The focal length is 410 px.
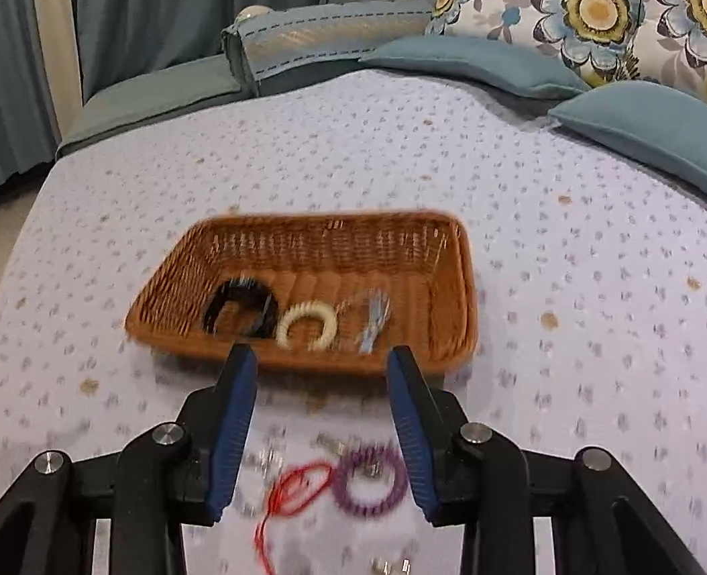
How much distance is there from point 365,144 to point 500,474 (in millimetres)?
693

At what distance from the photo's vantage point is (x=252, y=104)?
3.200 feet

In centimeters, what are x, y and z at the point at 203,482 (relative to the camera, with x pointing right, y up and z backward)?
(-2.8, -3.8, -6.9)

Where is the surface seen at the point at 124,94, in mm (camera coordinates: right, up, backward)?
(-975, 810, -1417)

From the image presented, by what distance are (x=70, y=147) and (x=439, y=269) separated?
1.29 metres

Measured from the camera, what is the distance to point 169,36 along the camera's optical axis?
1.79 meters

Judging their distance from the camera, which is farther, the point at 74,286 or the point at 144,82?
the point at 144,82

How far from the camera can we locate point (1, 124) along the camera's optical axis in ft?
4.76

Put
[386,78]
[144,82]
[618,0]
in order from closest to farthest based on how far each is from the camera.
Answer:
[618,0] < [386,78] < [144,82]

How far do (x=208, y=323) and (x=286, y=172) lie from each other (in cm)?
35.4

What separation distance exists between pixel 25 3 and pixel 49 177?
149.9 centimetres

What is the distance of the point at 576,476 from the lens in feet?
0.23

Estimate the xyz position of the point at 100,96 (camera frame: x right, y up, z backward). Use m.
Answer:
(-1.196, 0.889, -1.523)

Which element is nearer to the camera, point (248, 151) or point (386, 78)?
point (248, 151)

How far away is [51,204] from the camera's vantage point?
629 millimetres

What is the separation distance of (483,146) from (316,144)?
0.30 m

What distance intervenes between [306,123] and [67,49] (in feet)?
5.46

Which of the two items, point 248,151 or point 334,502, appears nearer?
point 334,502

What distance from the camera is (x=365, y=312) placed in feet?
1.22

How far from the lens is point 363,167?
62.7 centimetres

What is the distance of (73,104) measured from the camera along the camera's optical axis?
5.237 feet

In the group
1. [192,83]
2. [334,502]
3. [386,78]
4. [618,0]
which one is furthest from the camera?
[192,83]

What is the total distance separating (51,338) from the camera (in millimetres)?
364
